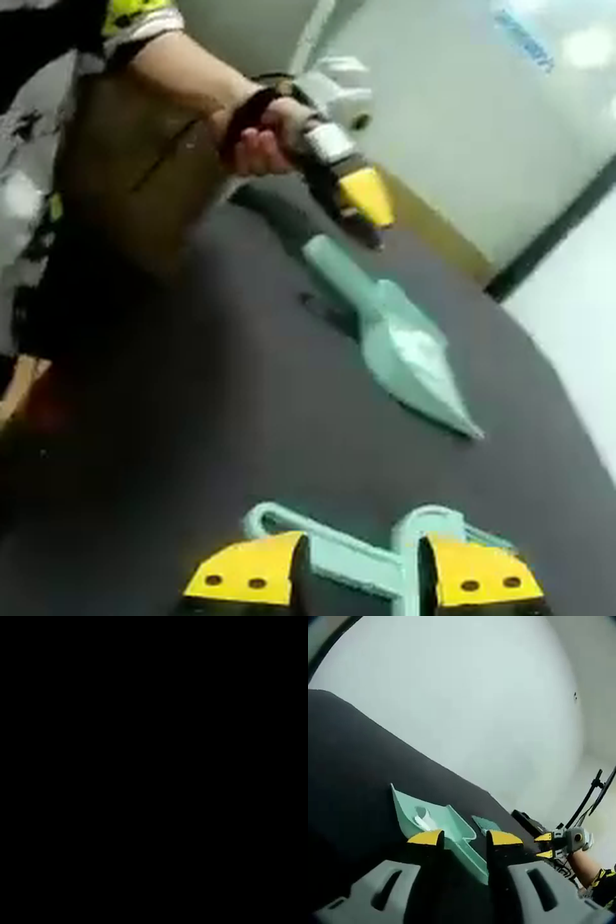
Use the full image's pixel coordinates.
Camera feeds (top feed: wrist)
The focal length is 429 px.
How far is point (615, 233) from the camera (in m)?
0.897
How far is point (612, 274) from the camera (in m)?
0.849
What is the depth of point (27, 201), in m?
0.298
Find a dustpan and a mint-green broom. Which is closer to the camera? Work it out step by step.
Dustpan: pixel (402, 348), depth ≈ 34.3 cm
Mint-green broom: pixel (363, 554), depth ≈ 17.7 cm
Depths: 17.7 < 34.3
Closer: mint-green broom
